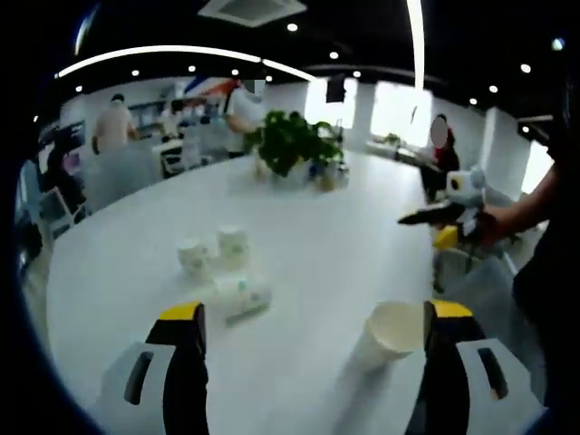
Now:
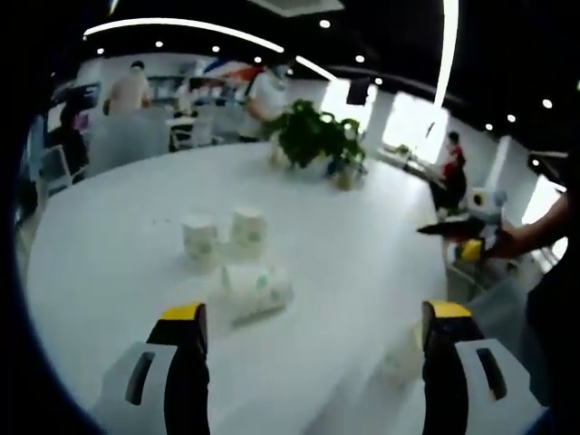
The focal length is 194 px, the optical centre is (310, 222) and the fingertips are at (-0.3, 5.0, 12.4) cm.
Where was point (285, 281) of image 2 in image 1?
[264, 285]
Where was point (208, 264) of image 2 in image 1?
[201, 277]
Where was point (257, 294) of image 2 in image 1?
[239, 297]
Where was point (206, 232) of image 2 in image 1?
[194, 251]
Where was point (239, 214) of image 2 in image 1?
[222, 231]
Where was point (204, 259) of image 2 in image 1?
[198, 273]
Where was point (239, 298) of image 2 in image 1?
[226, 302]
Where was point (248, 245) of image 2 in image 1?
[233, 256]
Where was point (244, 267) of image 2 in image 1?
[228, 277]
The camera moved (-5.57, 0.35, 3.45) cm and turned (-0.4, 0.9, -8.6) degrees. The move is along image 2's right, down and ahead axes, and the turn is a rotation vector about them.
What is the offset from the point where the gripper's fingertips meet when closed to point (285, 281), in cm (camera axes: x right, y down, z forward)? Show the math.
Same point in image 1: (264, 285)
Lens distortion: too large to triangulate
Depth ≈ 23.4 cm
Right of the camera ≈ -3.1 cm
Down from the camera ≈ 7.4 cm
Offset = (right, down, depth) − fingertips = (-3.1, 7.4, 23.4) − (-0.3, 5.0, 12.4) = (-2.8, 2.4, 11.0) cm
Would closing now pinch that exact spot? no
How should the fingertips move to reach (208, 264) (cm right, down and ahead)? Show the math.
Same point in image 1: (201, 277)
Lens distortion: too large to triangulate
Depth ≈ 26.4 cm
Right of the camera ≈ -15.7 cm
Down from the camera ≈ 6.4 cm
Offset = (right, down, depth) − fingertips = (-15.7, 6.4, 26.4) − (-0.3, 5.0, 12.4) = (-15.4, 1.4, 14.0) cm
Would closing now pinch that exact spot? no
